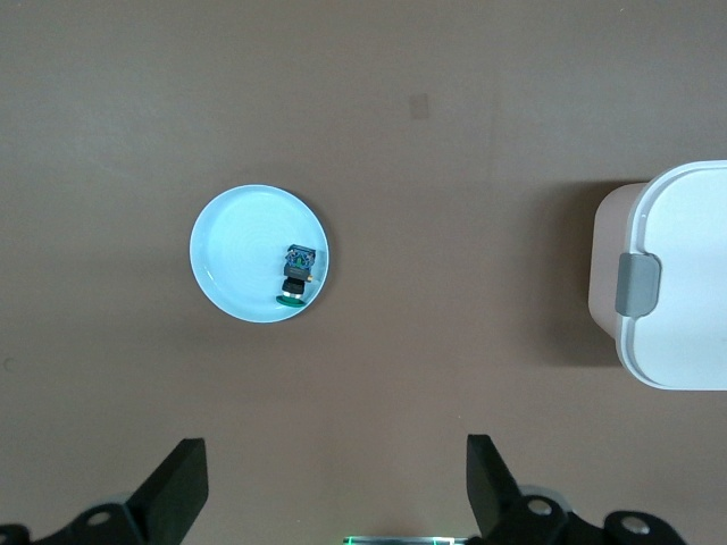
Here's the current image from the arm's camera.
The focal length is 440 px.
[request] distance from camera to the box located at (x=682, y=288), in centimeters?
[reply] I'd estimate 44.1 centimeters.
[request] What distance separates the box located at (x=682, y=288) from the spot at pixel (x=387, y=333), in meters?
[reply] About 0.344 meters.
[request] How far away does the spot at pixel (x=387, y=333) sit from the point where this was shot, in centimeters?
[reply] Looks like 61.4 centimeters.
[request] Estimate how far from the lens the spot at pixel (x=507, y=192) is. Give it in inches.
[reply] About 22.4 inches.
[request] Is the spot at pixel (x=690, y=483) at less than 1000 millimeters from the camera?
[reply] Yes
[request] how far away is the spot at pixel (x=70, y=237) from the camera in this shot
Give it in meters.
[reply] Its depth is about 0.599 meters.
